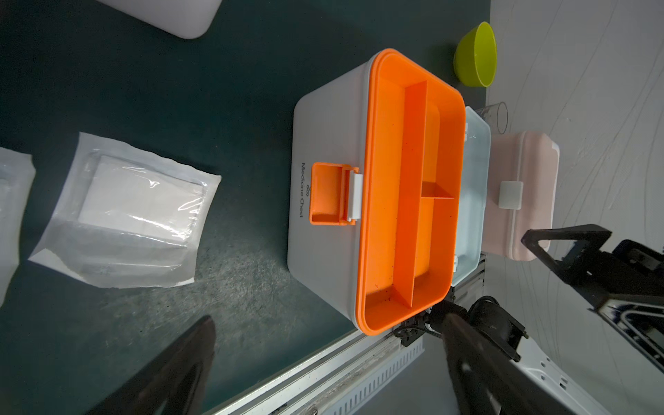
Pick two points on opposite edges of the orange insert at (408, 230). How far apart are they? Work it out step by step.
True size ≈ 21.5 cm
Endpoints: (403, 319), (419, 67)
Size in pixels = √((419 - 403)² + (319 - 67)²) = 253 px
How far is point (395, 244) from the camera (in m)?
0.24
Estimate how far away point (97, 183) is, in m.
0.17
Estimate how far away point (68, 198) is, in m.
0.17
